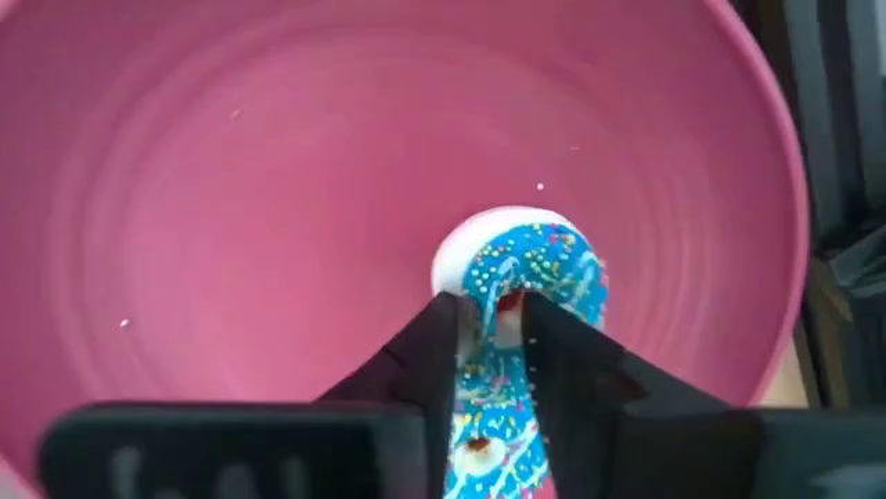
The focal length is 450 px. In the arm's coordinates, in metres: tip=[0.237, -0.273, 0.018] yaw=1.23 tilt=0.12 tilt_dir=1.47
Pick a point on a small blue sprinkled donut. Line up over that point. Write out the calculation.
Small blue sprinkled donut: pixel (519, 300)
Where the gripper would land: (484, 324)
Error right in the picture ≈ 0.007 m
Error up in the picture ≈ 0.009 m
Picture right, in the arm's axes = (cos(yaw), sin(yaw)) = (cos(1.23), sin(1.23)) = (0.334, 0.942)
Picture up, in the arm's axes = (-sin(yaw), cos(yaw)) = (-0.942, 0.334)
Move = error right · picture right + error up · picture up = 0.007 · (0.334, 0.942) + 0.009 · (-0.942, 0.334) = (-0.006, 0.010) m
Goal = tip + move = (0.237, -0.273) + (-0.006, 0.010) = (0.231, -0.263) m
Length of the move = √((-0.006)² + 0.010²) = 0.012 m
Already lined up (within 0.02 m)? 0.012 < 0.02, so yes
